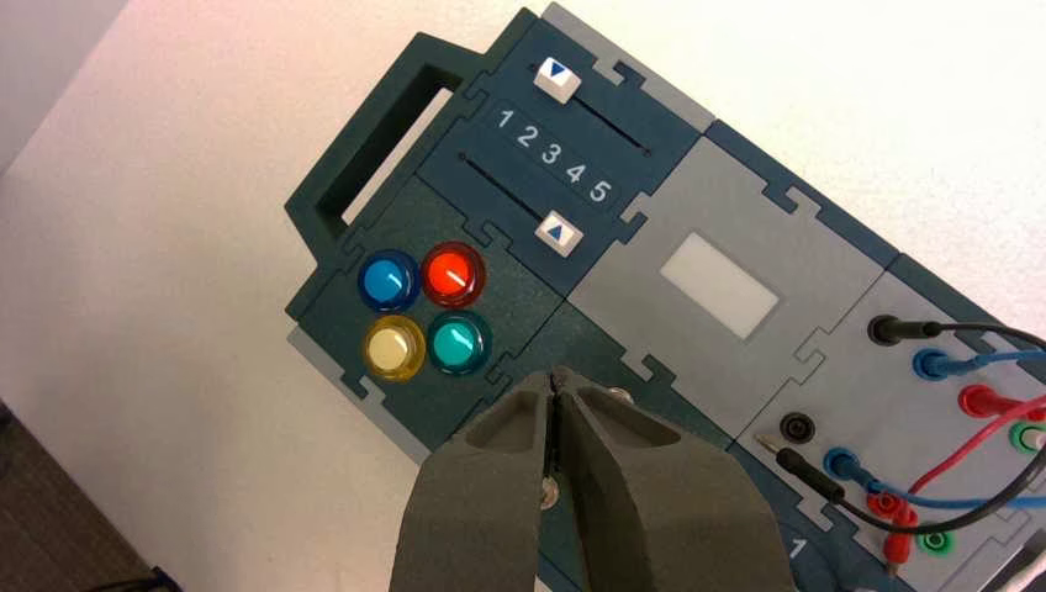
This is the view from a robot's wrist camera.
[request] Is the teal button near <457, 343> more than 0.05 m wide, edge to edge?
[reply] no
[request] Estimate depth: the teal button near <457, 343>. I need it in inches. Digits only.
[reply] 9.9
